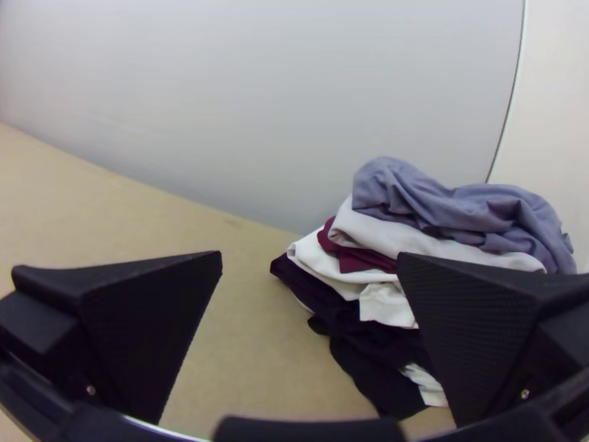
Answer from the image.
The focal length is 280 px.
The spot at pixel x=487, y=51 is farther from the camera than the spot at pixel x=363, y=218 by 24.8 centimetres.
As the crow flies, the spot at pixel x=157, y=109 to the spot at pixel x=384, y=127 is 50.9 centimetres.
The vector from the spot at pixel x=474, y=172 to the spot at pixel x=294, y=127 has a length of 48.7 centimetres.
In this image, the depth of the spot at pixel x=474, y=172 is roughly 62.5 centimetres.
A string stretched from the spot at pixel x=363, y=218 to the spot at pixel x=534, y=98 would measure 72.3 centimetres.
